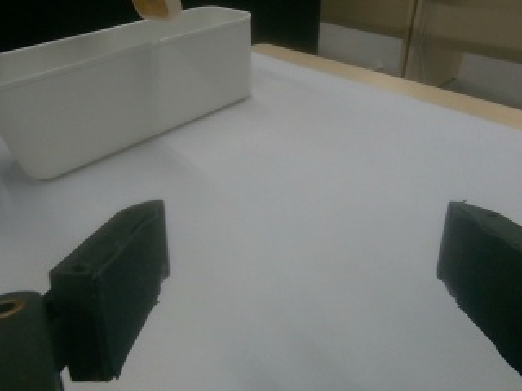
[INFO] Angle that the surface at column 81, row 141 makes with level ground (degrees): 89
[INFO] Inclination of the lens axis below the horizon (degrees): 39
